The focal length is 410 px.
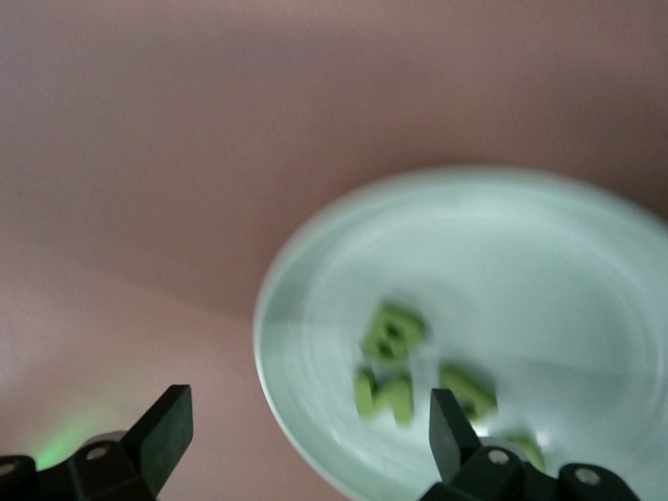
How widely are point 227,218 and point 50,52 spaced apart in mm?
117

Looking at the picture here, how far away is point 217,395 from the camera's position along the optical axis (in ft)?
0.88

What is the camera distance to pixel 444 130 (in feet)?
0.52

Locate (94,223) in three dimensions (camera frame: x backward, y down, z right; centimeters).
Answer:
(-23.7, -1.8, -14.3)

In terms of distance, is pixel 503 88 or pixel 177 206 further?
pixel 177 206

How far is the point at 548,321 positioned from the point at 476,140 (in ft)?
0.27

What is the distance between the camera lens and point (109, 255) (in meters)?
0.24

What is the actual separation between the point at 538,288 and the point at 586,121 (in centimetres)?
6.6

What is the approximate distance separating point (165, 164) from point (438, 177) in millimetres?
135

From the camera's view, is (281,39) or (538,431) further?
(538,431)

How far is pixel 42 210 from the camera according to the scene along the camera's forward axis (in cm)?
24.5

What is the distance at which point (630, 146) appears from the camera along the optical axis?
5.54 inches

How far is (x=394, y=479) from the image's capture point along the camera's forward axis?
225 millimetres

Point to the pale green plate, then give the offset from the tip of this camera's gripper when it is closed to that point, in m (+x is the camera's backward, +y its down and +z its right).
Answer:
(522, 262), offset (0.001, -0.059, 0.085)

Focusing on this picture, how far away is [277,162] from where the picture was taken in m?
0.18

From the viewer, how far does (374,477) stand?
0.736 feet

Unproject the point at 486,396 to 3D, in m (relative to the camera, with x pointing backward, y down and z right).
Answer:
(-0.189, 0.066, 0.070)

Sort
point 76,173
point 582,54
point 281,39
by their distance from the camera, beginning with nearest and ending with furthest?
point 582,54, point 281,39, point 76,173
